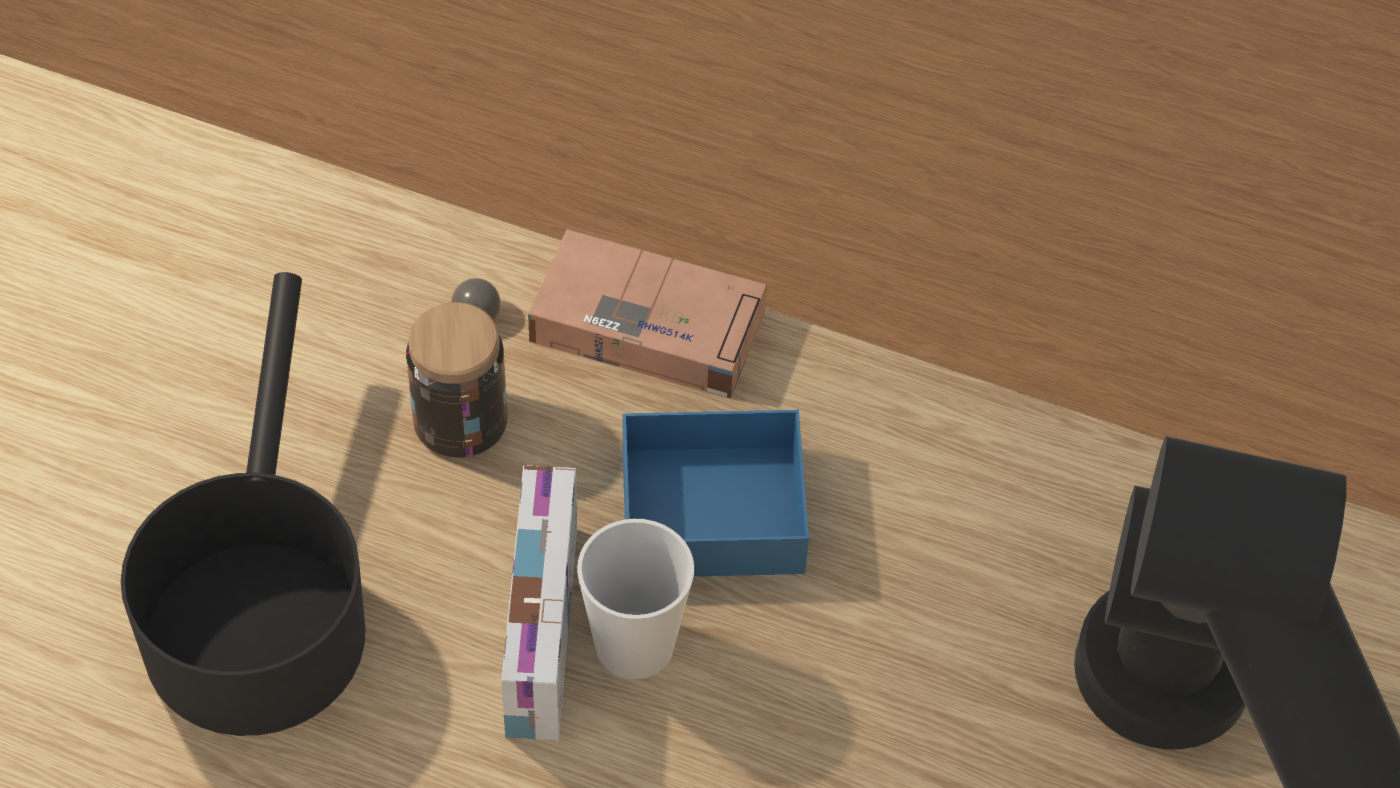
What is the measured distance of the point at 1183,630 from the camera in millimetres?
1870

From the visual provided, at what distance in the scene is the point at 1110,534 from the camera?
6.851 ft

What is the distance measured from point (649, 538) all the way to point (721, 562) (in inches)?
3.77

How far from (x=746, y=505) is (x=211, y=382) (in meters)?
0.439

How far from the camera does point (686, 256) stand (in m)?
3.097

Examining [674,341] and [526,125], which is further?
[526,125]

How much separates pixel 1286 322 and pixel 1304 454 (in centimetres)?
18.0

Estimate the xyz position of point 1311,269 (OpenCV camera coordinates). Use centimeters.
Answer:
(70.4, -14.3, 311.1)

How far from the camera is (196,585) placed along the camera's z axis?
2035 millimetres

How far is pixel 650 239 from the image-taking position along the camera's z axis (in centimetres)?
311.0

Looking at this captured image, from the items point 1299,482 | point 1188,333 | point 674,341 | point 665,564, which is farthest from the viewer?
point 1188,333

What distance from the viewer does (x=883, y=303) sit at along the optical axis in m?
3.066

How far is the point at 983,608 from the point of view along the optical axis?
2.047 metres

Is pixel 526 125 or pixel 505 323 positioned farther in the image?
pixel 526 125

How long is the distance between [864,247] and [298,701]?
4.324 ft

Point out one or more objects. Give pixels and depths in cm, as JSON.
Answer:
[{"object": "bin", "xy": [721, 486], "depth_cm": 210.0}, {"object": "jar", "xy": [457, 380], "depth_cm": 202.6}]

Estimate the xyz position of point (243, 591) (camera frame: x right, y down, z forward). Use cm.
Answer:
(-34.4, 14.9, 203.4)

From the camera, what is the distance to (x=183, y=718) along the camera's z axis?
6.478ft
